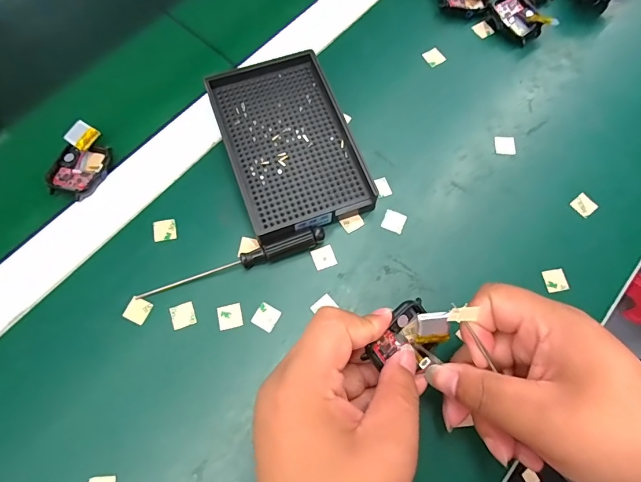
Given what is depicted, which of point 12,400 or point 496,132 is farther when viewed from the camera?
point 496,132

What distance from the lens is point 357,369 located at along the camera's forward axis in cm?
23.6

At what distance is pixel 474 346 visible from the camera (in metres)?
0.22

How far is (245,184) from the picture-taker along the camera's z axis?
11.35 inches

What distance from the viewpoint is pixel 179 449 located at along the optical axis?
0.25 metres

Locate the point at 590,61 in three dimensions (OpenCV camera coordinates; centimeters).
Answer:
(23.6, -15.6, 35.0)

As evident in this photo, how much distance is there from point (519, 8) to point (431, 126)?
14.3 cm

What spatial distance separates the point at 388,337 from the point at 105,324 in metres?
0.19

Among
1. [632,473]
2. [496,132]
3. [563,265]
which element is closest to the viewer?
[632,473]

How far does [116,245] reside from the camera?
283mm

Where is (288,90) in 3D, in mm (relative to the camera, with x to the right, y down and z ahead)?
(-25, -119, 317)

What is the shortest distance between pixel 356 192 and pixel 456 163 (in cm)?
8.8

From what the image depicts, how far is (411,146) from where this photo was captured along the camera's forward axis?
1.054ft

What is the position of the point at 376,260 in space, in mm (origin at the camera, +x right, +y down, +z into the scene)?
(40, 14, 286)

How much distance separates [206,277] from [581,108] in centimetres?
33.3

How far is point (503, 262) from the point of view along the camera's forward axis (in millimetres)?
289

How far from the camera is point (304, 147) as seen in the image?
300 mm

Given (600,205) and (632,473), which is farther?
(600,205)

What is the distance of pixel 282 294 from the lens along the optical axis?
27.7 centimetres

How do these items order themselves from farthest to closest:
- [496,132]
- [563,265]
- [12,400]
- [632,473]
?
[496,132] → [563,265] → [12,400] → [632,473]

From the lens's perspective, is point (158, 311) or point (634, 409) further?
point (158, 311)

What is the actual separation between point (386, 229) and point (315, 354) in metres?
0.13

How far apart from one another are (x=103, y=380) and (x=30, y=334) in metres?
0.06
